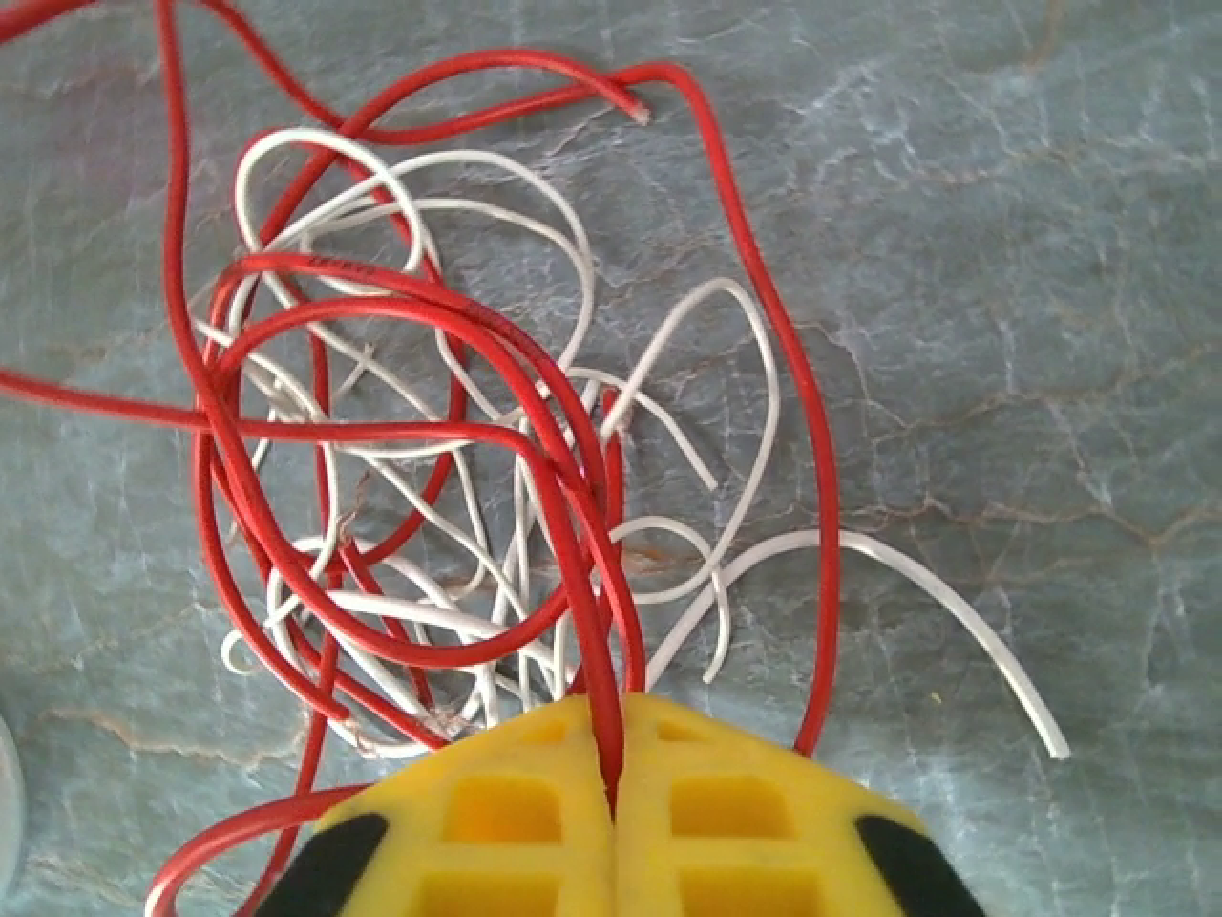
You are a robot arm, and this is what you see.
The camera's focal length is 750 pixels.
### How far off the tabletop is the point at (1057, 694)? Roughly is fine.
Relative to the tabletop, the height of the point at (1057, 694) is 0 inches.

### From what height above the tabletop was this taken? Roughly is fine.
The camera is 5 inches above the tabletop.

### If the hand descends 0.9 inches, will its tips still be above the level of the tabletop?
yes

